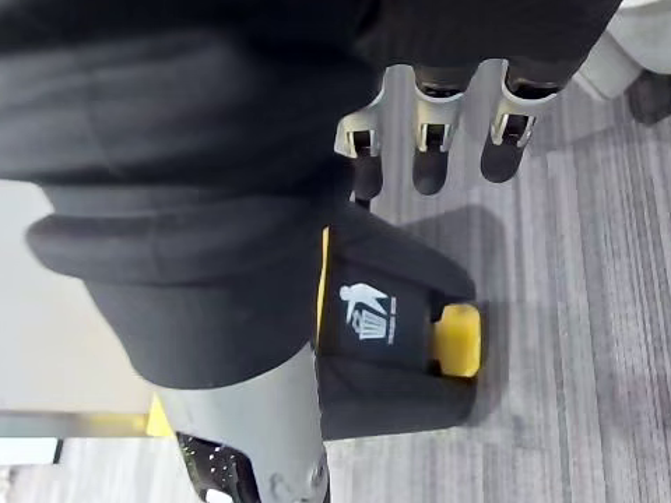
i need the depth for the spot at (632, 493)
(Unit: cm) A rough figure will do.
50 cm.
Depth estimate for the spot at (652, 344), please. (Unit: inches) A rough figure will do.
21 in.
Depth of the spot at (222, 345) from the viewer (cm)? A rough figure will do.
8 cm.
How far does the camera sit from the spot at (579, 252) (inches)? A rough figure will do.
25 in.
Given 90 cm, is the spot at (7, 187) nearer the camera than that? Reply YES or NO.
YES.
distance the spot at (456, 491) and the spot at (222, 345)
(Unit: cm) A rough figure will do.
75 cm.
